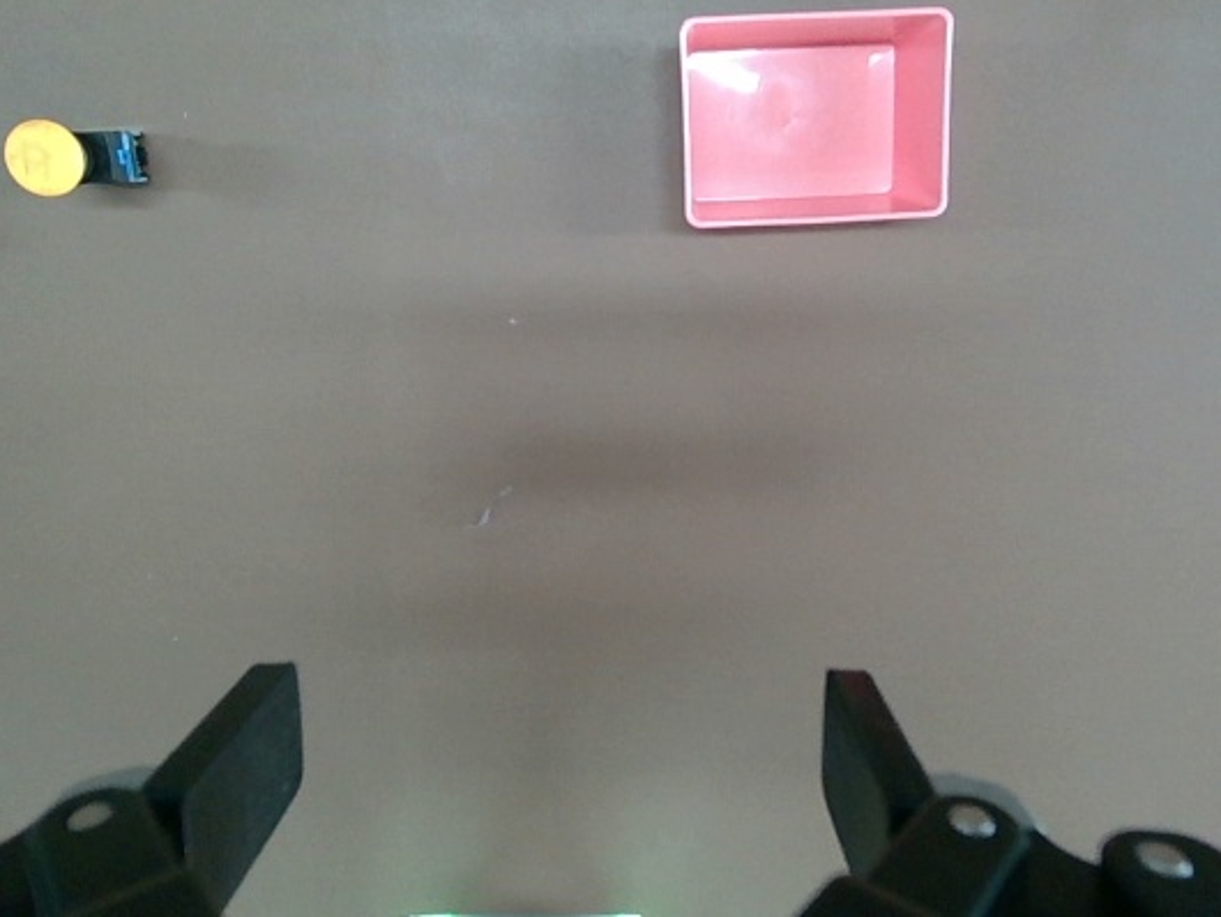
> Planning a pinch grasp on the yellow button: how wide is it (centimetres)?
4.0 cm.
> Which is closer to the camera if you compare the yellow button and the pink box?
The yellow button.
